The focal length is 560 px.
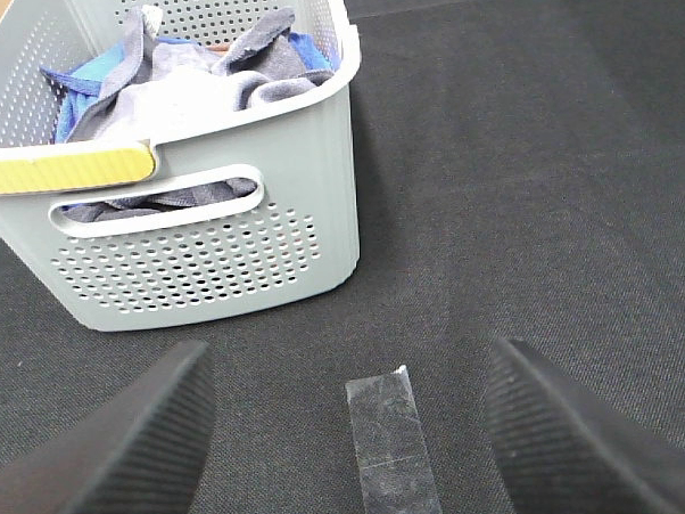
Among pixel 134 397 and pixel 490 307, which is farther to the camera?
pixel 490 307

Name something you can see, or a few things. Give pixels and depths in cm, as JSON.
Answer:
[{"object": "towel", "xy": [192, 98], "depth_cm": 42.0}]

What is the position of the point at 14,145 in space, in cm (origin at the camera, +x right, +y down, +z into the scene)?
(-24.1, -8.2, 41.7)

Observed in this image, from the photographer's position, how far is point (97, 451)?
78 millimetres

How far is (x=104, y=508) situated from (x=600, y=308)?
15.73 inches

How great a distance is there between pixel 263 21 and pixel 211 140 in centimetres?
26.2

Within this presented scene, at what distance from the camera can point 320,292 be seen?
1.420 ft

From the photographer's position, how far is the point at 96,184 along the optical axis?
0.29m

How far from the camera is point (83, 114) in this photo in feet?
1.47

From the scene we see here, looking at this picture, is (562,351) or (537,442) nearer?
(537,442)

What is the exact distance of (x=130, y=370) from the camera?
0.41 m

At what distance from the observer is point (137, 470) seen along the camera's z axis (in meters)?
0.08

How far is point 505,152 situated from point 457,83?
118 millimetres

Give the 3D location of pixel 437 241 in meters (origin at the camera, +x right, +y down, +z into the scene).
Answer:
(0.079, -0.013, 0.462)

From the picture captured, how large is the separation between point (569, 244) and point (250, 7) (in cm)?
40.9

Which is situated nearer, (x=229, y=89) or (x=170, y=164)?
(x=170, y=164)

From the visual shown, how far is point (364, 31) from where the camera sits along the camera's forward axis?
2.217 ft

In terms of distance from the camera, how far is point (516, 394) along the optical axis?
10.5 cm
